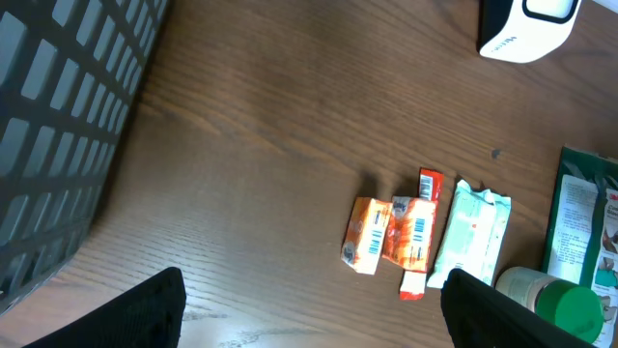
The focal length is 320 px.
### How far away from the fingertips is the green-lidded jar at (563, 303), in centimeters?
36.8 centimeters

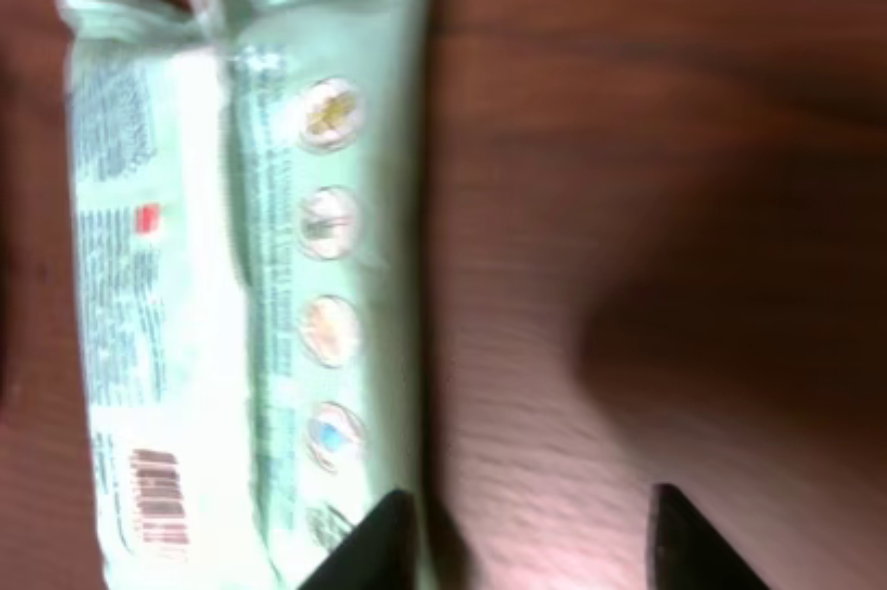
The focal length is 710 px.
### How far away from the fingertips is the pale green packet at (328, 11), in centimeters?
9.8 centimeters

